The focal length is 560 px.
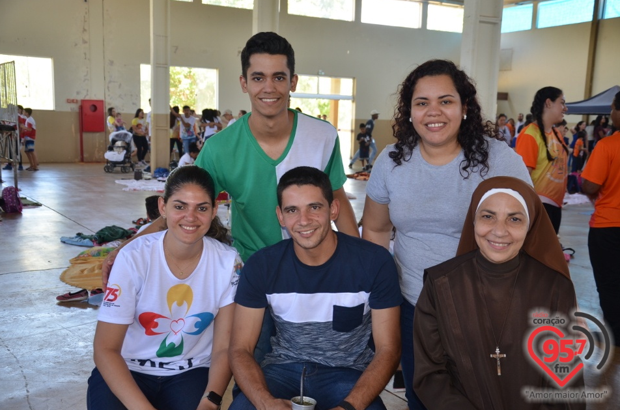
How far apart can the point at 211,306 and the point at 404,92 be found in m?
1.27

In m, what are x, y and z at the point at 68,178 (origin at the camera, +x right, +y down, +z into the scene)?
(-6.00, -0.66, 13.88)

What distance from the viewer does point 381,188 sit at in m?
2.48

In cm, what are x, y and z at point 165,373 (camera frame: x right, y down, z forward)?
(-63, 73, 242)

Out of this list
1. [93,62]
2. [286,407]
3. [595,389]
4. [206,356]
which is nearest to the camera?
[286,407]

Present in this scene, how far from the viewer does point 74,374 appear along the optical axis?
3.59m

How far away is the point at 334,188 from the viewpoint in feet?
9.07

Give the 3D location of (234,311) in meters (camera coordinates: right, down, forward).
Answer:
(-0.34, 0.47, 2.48)

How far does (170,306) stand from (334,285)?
2.33ft

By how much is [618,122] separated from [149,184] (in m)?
10.9

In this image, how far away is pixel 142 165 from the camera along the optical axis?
15.9m

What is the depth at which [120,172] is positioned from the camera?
15849 millimetres

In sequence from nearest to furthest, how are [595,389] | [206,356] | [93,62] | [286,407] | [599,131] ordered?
[286,407], [206,356], [595,389], [599,131], [93,62]

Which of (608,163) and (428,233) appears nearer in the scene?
(428,233)

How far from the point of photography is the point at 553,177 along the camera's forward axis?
185 inches

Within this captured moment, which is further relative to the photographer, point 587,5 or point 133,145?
point 587,5

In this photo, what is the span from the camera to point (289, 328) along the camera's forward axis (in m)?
2.37

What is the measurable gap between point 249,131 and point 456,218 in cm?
106

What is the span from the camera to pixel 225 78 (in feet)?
61.8

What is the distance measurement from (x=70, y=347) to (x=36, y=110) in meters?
15.4

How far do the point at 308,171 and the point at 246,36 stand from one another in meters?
18.0

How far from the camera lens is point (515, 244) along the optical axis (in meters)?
1.97

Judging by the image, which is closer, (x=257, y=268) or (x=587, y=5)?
(x=257, y=268)
